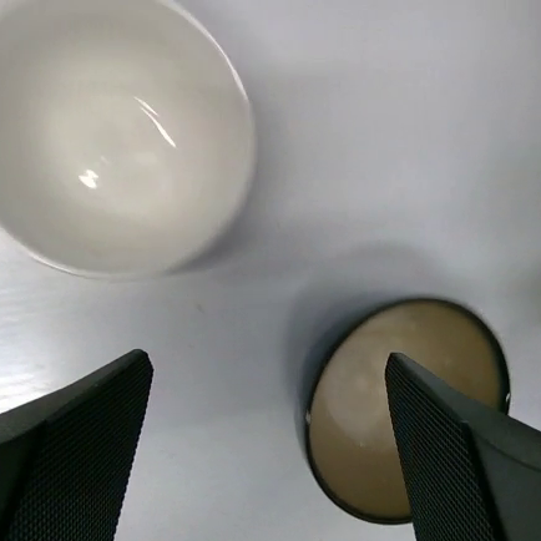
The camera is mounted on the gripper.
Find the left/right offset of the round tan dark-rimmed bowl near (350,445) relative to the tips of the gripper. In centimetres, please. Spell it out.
right: five centimetres

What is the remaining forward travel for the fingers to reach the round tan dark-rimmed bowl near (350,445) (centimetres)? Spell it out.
four centimetres

